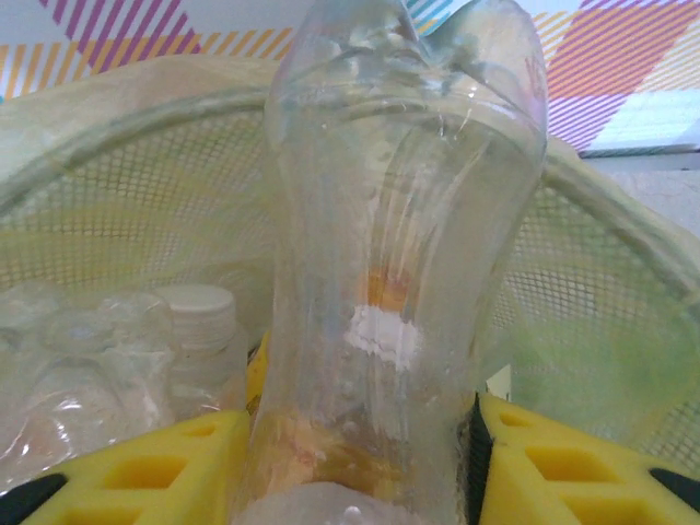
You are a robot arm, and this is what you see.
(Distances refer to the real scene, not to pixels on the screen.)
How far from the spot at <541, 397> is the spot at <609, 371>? 0.051 m
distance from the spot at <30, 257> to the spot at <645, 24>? 0.394 m
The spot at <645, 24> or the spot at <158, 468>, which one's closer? the spot at <158, 468>
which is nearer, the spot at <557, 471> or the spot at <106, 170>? the spot at <557, 471>
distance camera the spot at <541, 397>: 0.191 m
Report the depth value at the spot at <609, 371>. 0.146 m
